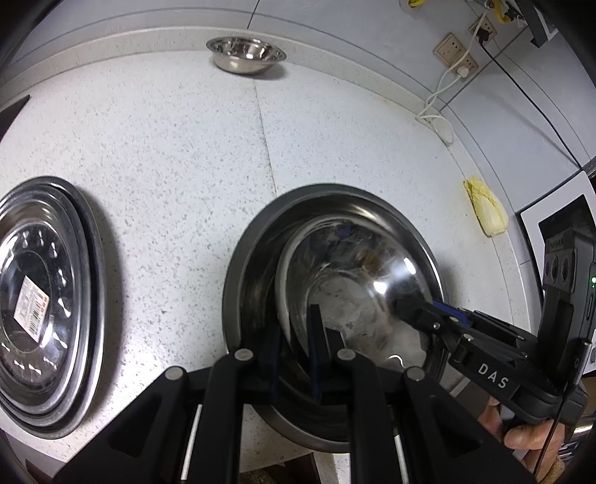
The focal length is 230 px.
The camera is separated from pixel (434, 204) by 33.5 cm.
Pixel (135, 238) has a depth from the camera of 14.7 cm.
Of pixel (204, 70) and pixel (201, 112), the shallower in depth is pixel (201, 112).
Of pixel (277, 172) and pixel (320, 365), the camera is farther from pixel (277, 172).
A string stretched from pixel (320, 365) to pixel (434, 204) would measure 36.5 cm.
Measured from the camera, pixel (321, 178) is 24.3 cm away.
